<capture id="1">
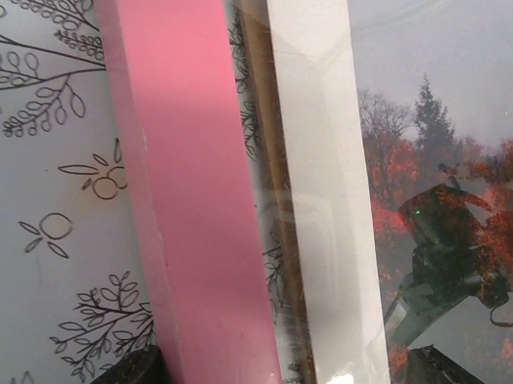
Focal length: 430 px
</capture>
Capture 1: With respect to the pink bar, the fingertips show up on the right side of the frame.
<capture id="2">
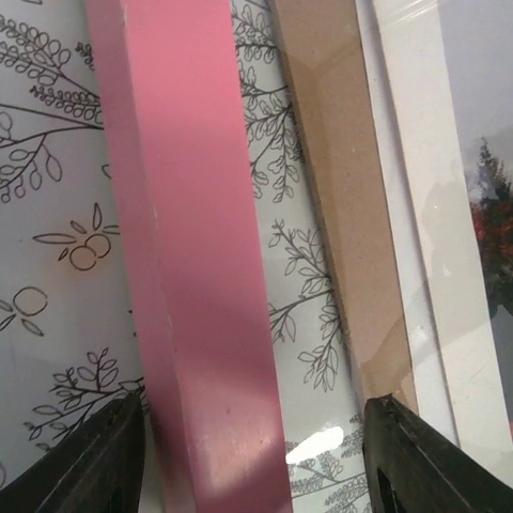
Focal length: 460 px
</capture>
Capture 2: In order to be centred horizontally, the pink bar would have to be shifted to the right.
